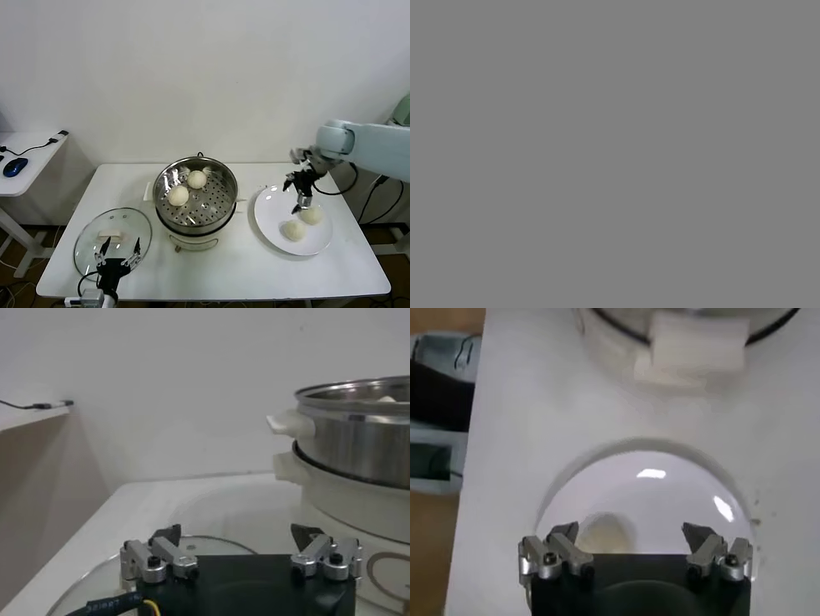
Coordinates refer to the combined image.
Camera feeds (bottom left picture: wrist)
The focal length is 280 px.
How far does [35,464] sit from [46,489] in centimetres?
7.3

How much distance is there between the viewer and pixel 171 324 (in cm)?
60.6

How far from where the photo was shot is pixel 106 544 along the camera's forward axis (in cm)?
47.2

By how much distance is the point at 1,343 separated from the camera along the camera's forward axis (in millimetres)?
655

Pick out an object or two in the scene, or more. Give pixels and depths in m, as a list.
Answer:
- steamer (395, 443): 0.219 m

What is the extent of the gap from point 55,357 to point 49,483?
1.063 feet

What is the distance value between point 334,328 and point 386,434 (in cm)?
45.4

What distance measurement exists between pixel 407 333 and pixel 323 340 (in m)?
0.173

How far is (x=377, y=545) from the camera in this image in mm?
253

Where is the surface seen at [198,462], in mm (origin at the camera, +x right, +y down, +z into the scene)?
(-16, 1, 704)

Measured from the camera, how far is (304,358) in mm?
599

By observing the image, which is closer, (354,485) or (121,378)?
(354,485)

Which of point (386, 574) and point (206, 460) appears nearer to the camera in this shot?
point (386, 574)

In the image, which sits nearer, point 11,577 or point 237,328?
point 237,328

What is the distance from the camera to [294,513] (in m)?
0.483

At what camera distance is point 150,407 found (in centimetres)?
67.0

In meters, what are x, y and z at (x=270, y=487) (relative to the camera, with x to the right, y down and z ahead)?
(0.145, 0.057, 0.605)

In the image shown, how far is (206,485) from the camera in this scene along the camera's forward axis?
0.658 metres
